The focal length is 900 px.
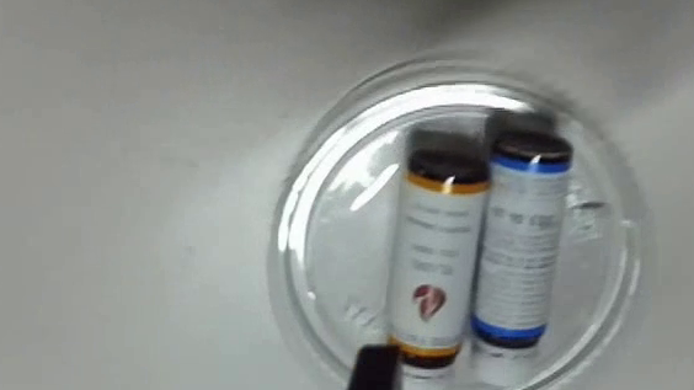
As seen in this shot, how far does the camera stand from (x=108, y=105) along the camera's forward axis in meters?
0.281

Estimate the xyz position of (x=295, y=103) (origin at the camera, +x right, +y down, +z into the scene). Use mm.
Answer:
(-14, -27, 278)

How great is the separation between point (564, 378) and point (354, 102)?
0.388ft

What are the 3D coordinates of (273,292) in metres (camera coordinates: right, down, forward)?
(-0.023, 0.032, 0.297)

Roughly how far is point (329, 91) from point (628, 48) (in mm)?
91

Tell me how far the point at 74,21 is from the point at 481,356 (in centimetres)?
15.3

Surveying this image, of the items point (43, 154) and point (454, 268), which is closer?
point (454, 268)

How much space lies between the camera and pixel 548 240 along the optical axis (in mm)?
262

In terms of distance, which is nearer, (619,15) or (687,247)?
(619,15)

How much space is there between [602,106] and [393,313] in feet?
0.298

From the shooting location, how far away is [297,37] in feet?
0.893

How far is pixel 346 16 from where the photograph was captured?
27.0 centimetres

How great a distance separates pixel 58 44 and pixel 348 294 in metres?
0.112

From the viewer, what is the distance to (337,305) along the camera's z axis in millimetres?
297

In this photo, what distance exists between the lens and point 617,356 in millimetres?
300

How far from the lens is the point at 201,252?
0.963 feet

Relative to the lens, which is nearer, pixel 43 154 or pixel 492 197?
pixel 492 197

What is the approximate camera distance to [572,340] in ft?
0.976

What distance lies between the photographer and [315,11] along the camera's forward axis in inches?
10.62

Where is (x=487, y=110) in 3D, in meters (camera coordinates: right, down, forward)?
(0.043, -0.026, 0.276)

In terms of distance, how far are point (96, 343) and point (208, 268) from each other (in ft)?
0.149
